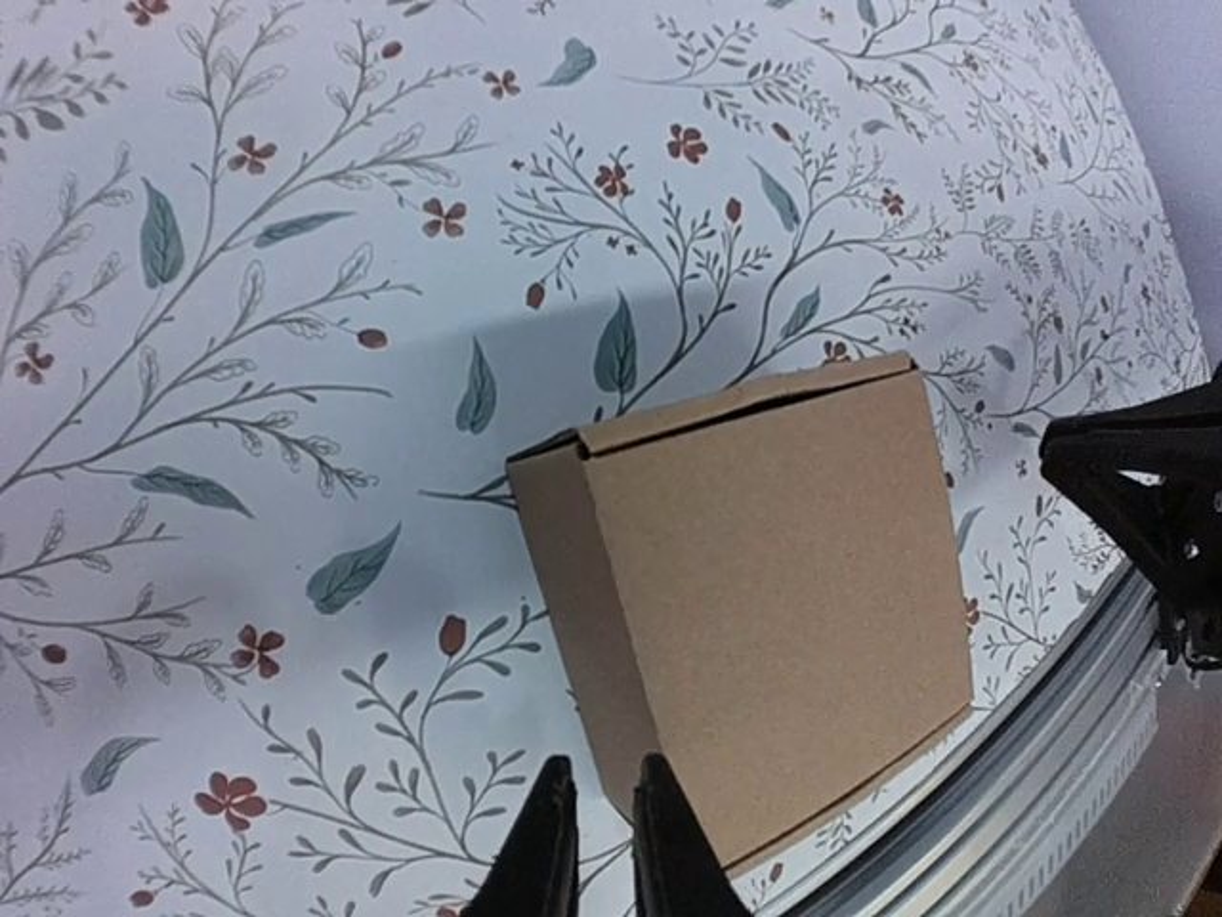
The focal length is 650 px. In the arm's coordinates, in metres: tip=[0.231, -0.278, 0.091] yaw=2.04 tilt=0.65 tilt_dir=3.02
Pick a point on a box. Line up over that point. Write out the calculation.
Box: pixel (745, 554)
Spot straight below the gripper: (484, 664)
Offset right in the picture ≈ 0.043 m
Offset up in the picture ≈ 0.034 m
Picture right, in the arm's axes = (cos(yaw), sin(yaw)) = (cos(2.04), sin(2.04)) = (-0.452, 0.892)
Picture up, in the arm's axes = (-sin(yaw), cos(yaw)) = (-0.892, -0.452)
Move = offset right × picture right + offset up × picture up = 0.043 × (-0.452, 0.892) + 0.034 × (-0.892, -0.452) = (-0.050, 0.023) m
New position = tip + move = (0.231, -0.278) + (-0.050, 0.023) = (0.181, -0.255) m
Distance to move = √((-0.050)² + 0.023²) = 0.055 m
Lined up to begin with (within 0.02 m)? 0.055 ≥ 0.02, so no
